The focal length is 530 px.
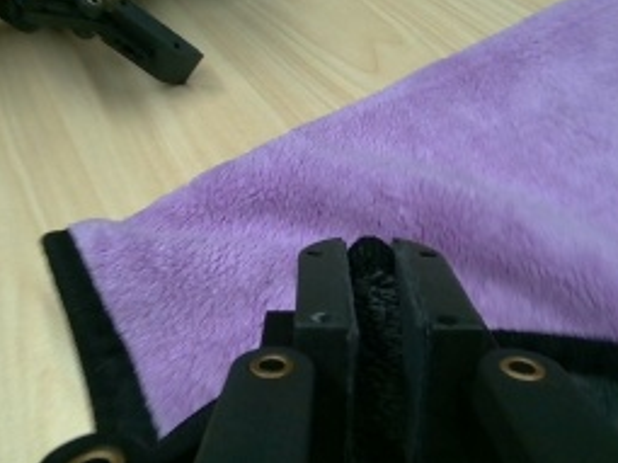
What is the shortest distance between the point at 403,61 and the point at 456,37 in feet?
0.10

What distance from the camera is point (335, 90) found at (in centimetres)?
23.1

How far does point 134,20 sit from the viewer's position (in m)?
0.22

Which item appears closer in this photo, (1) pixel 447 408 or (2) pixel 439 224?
(1) pixel 447 408

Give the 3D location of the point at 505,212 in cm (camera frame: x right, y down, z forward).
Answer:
(5.6, -0.6, 15.0)

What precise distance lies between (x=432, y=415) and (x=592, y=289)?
7.3 cm

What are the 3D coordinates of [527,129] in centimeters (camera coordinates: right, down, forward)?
(7.7, -3.6, 18.6)

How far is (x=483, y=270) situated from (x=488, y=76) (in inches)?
3.60

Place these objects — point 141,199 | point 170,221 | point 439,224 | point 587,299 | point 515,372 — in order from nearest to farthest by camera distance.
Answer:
point 515,372, point 587,299, point 439,224, point 170,221, point 141,199

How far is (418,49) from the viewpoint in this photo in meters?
0.24

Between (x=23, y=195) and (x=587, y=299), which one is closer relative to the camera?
(x=587, y=299)

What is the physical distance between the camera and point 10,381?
169 mm

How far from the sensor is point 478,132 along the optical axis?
0.19m

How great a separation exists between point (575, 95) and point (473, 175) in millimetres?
57

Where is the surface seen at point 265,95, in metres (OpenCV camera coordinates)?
(-0.019, -0.061, 0.237)

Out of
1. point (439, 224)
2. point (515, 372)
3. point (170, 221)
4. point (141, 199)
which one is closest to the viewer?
point (515, 372)

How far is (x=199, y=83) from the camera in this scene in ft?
0.82

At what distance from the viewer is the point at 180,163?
21.9 centimetres

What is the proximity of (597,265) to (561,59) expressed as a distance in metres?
0.11

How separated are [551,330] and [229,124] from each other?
0.15 m

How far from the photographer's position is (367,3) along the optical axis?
26.9cm

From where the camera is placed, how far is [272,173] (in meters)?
0.18
